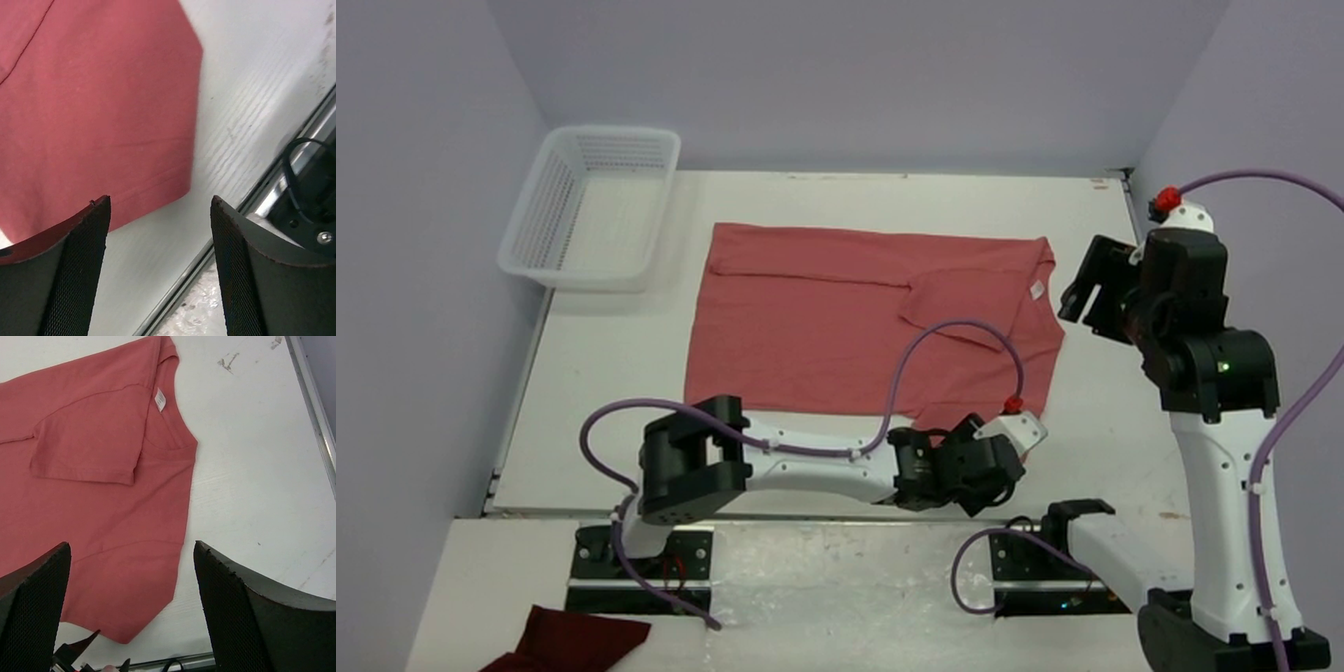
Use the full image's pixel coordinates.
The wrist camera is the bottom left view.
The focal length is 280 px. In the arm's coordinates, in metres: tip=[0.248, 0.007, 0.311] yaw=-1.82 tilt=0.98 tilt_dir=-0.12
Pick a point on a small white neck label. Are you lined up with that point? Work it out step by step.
Small white neck label: at (160, 399)
Where the gripper would land if lowered straight down: (171, 535)
Offset right in the picture ≈ -0.015 m
Offset up in the picture ≈ 0.225 m
Picture right, in the arm's axes = (cos(yaw), sin(yaw)) = (cos(-1.82), sin(-1.82)) = (-0.247, -0.969)
Picture up, in the arm's axes = (-sin(yaw), cos(yaw)) = (0.969, -0.247)
Move = offset right * picture right + offset up * picture up = -0.015 * (-0.247, -0.969) + 0.225 * (0.969, -0.247) = (0.222, -0.041) m
New position = tip + move = (0.248, 0.007) + (0.222, -0.041) = (0.470, -0.034) m
Length of the move = sqrt(0.222^2 + (-0.041)^2) = 0.226 m
Lined up (within 0.02 m)? 0.226 >= 0.02, so no
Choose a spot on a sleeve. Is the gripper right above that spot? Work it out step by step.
Sleeve: at (89, 441)
Where the gripper would land if lowered straight down: (171, 535)
Offset right in the picture ≈ -0.140 m
Offset up in the picture ≈ 0.162 m
Picture right, in the arm's axes = (cos(yaw), sin(yaw)) = (cos(-1.82), sin(-1.82)) = (-0.247, -0.969)
Picture up, in the arm's axes = (-sin(yaw), cos(yaw)) = (0.969, -0.247)
Move = offset right * picture right + offset up * picture up = -0.140 * (-0.247, -0.969) + 0.162 * (0.969, -0.247) = (0.192, 0.096) m
New position = tip + move = (0.248, 0.007) + (0.192, 0.096) = (0.440, 0.103) m
Length of the move = sqrt(0.192^2 + 0.096^2) = 0.215 m
Lined up (within 0.02 m)? 0.215 >= 0.02, so no
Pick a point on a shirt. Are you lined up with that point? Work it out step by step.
Shirt: at (10, 497)
Where the gripper would land if lowered straight down: (171, 535)
Offset right in the picture ≈ -0.291 m
Offset up in the picture ≈ 0.069 m
Picture right, in the arm's axes = (cos(yaw), sin(yaw)) = (cos(-1.82), sin(-1.82)) = (-0.247, -0.969)
Picture up, in the arm's axes = (-sin(yaw), cos(yaw)) = (0.969, -0.247)
Move = offset right * picture right + offset up * picture up = -0.291 * (-0.247, -0.969) + 0.069 * (0.969, -0.247) = (0.139, 0.265) m
New position = tip + move = (0.248, 0.007) + (0.139, 0.265) = (0.387, 0.272) m
Length of the move = sqrt(0.139^2 + 0.265^2) = 0.299 m
Lined up (within 0.02 m)? 0.299 >= 0.02, so no
